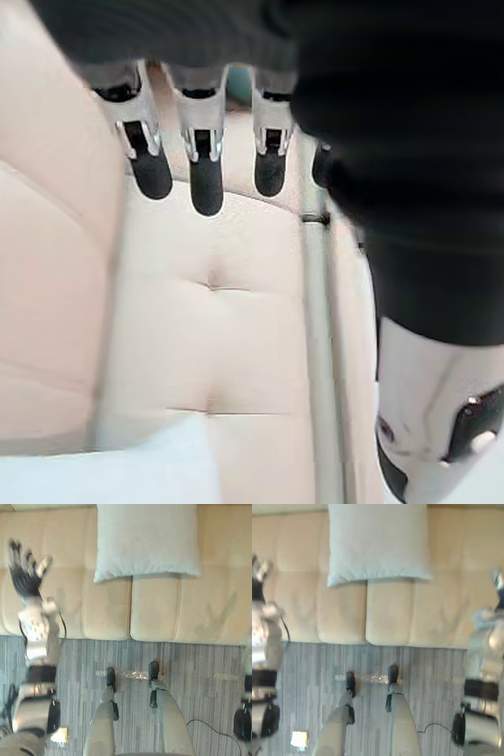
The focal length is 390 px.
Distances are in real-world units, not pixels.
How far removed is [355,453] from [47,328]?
0.52 meters

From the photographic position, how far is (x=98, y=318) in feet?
1.94

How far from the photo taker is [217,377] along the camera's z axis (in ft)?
2.05

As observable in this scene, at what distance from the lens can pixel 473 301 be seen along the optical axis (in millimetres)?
61

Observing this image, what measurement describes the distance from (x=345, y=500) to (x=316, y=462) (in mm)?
72

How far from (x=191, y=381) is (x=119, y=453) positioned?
0.672 feet

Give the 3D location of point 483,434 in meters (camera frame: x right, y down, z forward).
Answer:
(0.047, 0.037, 0.077)

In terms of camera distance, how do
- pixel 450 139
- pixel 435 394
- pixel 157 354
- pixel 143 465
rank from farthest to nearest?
pixel 157 354
pixel 143 465
pixel 435 394
pixel 450 139

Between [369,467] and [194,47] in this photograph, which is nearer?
[194,47]

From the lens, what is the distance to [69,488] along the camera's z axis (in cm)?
31.7

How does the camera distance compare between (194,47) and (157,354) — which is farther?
(157,354)

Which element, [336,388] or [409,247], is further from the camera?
[336,388]

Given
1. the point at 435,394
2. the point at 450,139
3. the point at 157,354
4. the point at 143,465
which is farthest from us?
the point at 157,354

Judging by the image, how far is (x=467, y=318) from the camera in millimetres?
63

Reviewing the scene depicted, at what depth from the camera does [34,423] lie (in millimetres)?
443

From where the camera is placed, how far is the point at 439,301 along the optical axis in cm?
6.3

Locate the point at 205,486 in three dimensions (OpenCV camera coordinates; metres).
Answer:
(-0.057, 0.282, 0.454)

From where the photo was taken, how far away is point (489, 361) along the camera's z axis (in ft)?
0.22

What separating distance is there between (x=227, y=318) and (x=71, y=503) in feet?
1.29

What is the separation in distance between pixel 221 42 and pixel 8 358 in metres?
0.45

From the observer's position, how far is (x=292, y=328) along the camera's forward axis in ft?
2.39

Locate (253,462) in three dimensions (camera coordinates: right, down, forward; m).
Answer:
(0.001, 0.333, 0.595)

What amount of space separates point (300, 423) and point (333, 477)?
0.10 metres
